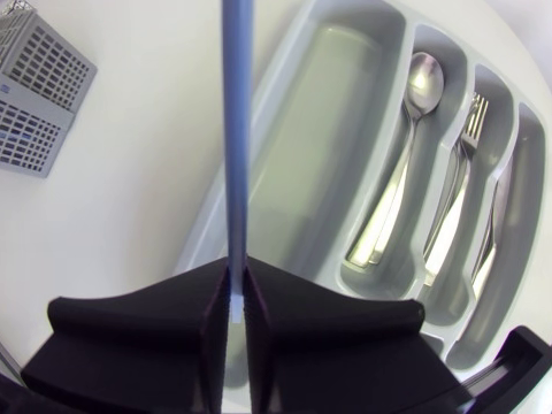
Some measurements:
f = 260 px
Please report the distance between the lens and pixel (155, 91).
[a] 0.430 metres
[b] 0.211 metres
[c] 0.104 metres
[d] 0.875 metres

[b]

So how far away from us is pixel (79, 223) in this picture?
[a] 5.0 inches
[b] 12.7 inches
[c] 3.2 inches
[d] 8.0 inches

[d]

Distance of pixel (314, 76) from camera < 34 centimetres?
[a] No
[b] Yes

[b]

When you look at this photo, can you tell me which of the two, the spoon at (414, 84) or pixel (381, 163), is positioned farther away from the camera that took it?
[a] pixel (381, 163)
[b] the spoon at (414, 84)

[b]

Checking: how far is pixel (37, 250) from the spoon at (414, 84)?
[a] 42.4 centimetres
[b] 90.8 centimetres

[a]

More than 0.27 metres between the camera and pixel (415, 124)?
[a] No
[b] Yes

[a]

